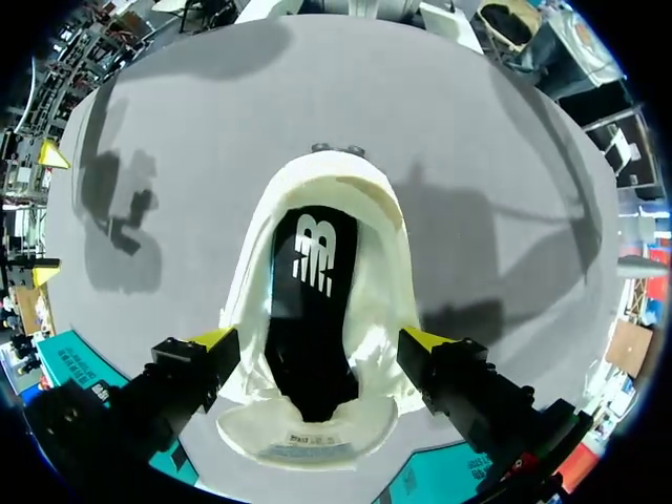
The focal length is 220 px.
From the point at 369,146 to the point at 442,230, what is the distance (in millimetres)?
107

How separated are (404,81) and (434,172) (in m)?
0.115

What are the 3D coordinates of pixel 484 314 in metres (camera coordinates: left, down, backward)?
(-0.176, 0.071, -0.198)

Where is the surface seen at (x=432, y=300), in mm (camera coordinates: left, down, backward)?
(-102, 49, -199)

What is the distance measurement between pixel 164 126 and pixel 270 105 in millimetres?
153

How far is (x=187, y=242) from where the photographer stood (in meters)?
0.204

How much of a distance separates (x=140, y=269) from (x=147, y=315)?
6.2 cm

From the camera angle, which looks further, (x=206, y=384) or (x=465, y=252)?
(x=465, y=252)

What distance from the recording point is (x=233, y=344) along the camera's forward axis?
0.094 m

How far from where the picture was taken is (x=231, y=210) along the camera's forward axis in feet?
0.657

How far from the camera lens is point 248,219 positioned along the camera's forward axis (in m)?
0.200

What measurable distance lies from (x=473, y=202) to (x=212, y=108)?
0.307 metres

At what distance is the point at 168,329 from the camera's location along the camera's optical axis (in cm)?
21.1

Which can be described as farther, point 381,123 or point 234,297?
point 381,123

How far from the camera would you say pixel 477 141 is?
0.611 ft

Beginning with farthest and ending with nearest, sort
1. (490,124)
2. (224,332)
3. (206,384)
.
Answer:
1. (490,124)
2. (224,332)
3. (206,384)

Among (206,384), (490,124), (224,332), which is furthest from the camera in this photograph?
(490,124)

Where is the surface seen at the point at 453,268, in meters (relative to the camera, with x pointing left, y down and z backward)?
(-0.124, 0.017, -0.196)

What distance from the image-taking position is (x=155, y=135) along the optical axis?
19.7cm

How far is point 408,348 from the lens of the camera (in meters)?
0.090

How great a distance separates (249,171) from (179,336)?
0.209m

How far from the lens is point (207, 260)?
0.204 metres

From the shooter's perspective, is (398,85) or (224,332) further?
(398,85)
